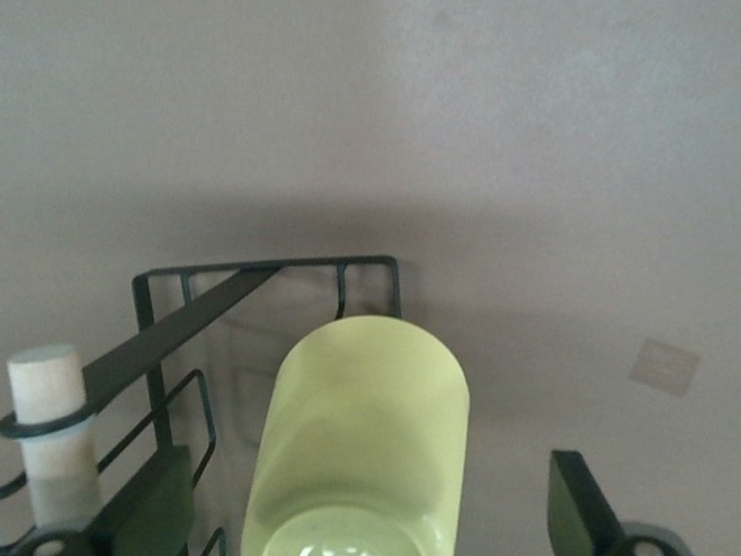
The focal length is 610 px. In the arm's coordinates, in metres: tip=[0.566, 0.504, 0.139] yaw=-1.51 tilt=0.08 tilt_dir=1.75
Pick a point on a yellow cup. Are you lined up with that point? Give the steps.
Yellow cup: pixel (359, 476)
Where the gripper would land: (379, 456)
Error right in the image ≈ -0.004 m
Error up in the image ≈ -0.004 m
Image right, in the arm's axes = (cos(yaw), sin(yaw)) = (cos(-1.51), sin(-1.51)) = (0.061, -0.998)
Image up, in the arm's axes = (-sin(yaw), cos(yaw)) = (0.998, 0.061)
Move = error right * image right + error up * image up = -0.004 * (0.061, -0.998) + (-0.004) * (0.998, 0.061) = (-0.004, 0.004) m
Target = tip + move = (0.566, 0.504) + (-0.004, 0.004) = (0.562, 0.508) m
Distance to move = sqrt((-0.004)^2 + 0.004^2) = 0.006 m
Lined up (within 0.02 m)? 0.006 < 0.02, so yes
